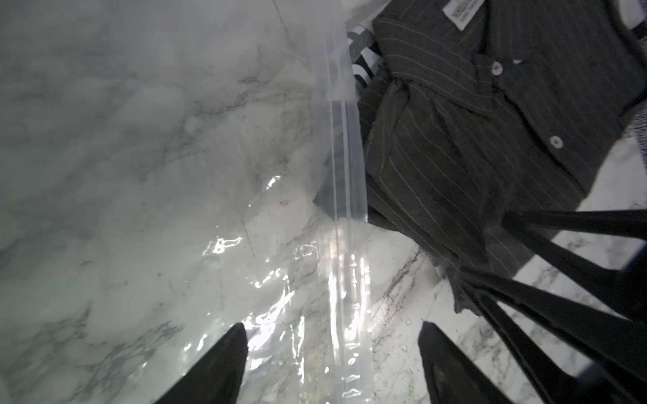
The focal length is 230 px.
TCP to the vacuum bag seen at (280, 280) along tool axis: 7.1 centimeters
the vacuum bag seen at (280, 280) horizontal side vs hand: left
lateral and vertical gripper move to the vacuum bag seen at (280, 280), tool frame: 3.9 centimeters left, 4.1 centimeters down
